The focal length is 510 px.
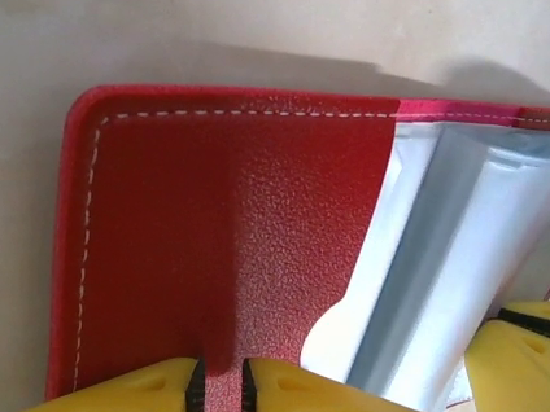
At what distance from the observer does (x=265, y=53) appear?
0.256 feet

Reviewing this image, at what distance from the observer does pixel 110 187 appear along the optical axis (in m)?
0.068

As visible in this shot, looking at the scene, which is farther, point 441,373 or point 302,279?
point 441,373

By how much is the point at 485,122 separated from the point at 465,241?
2.6 centimetres

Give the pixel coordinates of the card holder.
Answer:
(214, 231)

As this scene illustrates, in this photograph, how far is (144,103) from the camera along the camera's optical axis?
0.214 ft

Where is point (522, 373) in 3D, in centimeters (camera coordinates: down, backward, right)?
(4.0, -13.0, 5.9)

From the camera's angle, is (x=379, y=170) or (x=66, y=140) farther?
(x=379, y=170)

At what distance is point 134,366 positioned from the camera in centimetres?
8.4

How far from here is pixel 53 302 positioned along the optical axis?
71 millimetres

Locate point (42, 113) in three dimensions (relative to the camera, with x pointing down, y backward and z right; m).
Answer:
(-0.012, -0.063, -0.030)

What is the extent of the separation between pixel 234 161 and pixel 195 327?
0.101ft

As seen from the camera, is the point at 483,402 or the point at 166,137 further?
the point at 483,402

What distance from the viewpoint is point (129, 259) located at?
2.95 inches

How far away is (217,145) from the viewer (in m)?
0.075

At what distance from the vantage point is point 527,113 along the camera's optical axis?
4.68 inches

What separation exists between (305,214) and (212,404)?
0.043m

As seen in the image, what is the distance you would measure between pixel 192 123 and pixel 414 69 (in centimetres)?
4.9
